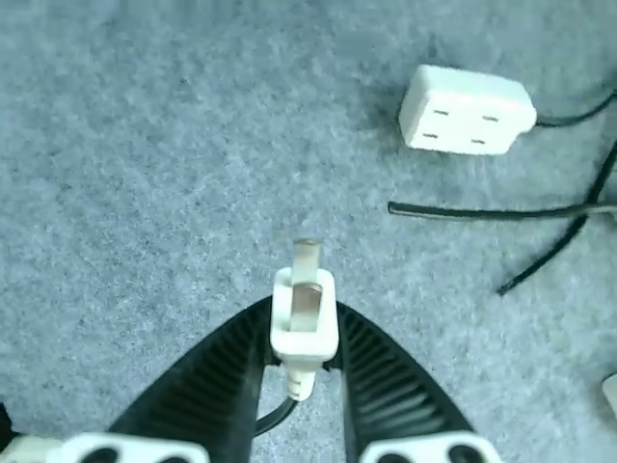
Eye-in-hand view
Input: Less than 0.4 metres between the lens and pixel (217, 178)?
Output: yes
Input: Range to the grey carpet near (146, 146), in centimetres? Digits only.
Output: 18.8
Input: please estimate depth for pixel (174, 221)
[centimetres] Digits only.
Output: 19.8
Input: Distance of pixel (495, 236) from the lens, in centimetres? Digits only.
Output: 21.9
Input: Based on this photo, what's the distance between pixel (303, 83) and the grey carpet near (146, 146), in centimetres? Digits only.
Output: 7.3
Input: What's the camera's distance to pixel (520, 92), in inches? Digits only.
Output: 7.1
